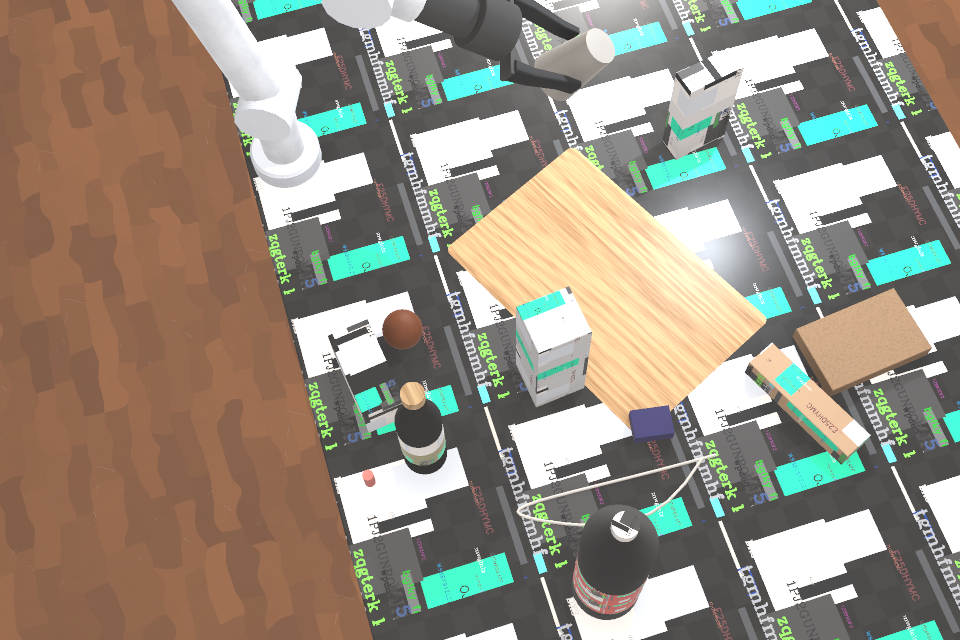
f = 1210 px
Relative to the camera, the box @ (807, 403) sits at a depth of 1.63m.
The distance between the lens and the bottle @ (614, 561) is 1.32m.
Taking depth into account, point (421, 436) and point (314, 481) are 0.97m apart.
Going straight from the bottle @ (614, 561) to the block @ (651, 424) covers 0.35m.
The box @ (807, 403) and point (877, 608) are 0.28m apart.
